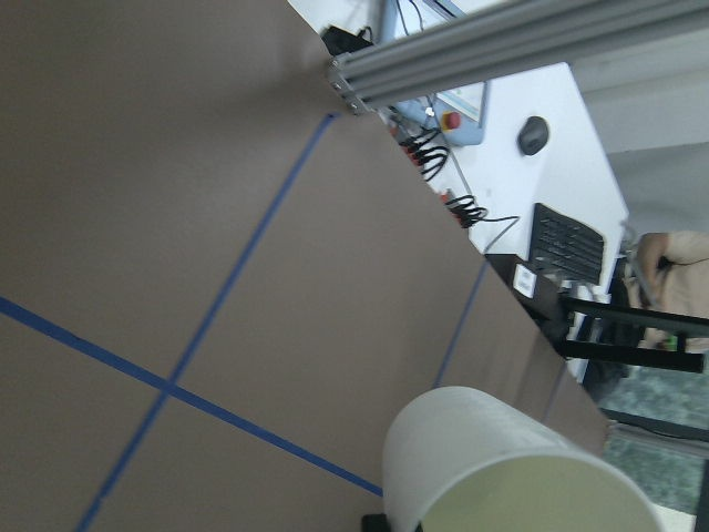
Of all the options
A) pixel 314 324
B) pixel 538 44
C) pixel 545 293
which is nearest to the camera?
pixel 538 44

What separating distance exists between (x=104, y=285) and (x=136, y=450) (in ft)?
0.499

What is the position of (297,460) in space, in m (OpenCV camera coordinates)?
(-0.068, 0.226, 0.608)

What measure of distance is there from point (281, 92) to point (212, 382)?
31.4 cm

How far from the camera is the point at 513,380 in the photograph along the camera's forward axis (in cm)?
104.9

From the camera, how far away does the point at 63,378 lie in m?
0.411

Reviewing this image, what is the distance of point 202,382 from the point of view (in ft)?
1.658

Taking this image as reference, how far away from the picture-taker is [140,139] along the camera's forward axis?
445 millimetres

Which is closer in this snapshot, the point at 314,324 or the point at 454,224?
the point at 314,324

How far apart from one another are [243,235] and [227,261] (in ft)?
0.104

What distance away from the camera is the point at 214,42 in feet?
1.619

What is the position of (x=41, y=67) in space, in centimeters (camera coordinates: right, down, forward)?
(-23.6, -15.2, 38.6)

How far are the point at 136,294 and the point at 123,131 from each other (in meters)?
0.139

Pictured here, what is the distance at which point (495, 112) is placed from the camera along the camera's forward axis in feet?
3.693

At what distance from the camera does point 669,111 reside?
2.119 m

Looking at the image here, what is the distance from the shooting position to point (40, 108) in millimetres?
387

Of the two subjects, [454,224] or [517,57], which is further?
[454,224]

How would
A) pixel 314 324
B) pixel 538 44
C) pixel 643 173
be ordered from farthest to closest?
pixel 643 173
pixel 314 324
pixel 538 44

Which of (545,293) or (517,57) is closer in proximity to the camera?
(517,57)

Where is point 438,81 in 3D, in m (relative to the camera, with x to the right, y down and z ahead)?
(0.085, -0.193, 0.530)

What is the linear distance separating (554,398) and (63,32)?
1.196m

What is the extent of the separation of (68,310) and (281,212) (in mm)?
237

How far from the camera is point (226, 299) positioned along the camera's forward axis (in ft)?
1.708
